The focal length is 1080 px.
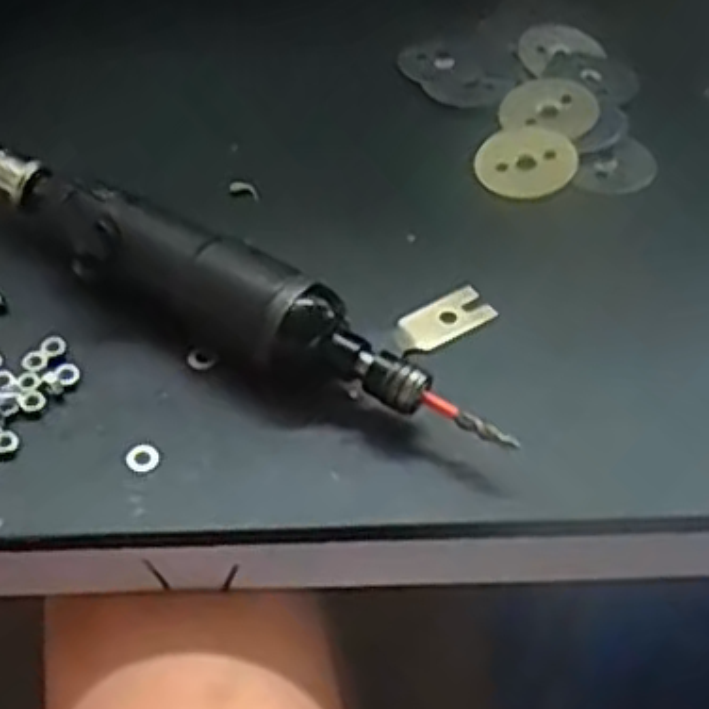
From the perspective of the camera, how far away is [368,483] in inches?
15.90

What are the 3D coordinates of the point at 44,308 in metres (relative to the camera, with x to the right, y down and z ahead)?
(-0.133, -0.020, 0.457)

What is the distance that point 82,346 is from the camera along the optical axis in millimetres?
448

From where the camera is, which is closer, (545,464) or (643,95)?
(545,464)

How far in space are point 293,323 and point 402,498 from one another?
7.8 cm

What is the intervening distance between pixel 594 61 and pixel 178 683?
37.3 centimetres

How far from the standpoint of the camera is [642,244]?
1.644 ft

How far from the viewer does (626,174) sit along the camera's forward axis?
523 mm

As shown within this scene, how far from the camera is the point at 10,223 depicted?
1.559 ft

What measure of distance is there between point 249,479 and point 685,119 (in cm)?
29.4

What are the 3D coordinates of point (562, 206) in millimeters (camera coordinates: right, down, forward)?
(96, -68, 511)

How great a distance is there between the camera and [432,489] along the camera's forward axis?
0.404 meters

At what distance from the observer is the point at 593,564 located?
0.421 m

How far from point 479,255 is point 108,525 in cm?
20.5

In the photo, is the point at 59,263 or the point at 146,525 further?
the point at 59,263

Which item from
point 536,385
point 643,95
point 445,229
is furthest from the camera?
point 643,95

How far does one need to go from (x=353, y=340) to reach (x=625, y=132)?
0.206 metres

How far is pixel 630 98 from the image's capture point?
553 mm

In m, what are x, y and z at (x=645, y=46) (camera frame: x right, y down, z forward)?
(0.151, -0.160, 0.582)

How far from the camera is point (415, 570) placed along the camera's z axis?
420mm

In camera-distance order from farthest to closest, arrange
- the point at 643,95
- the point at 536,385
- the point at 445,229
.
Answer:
the point at 643,95 → the point at 445,229 → the point at 536,385

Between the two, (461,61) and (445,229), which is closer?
(445,229)

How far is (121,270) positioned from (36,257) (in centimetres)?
4.8
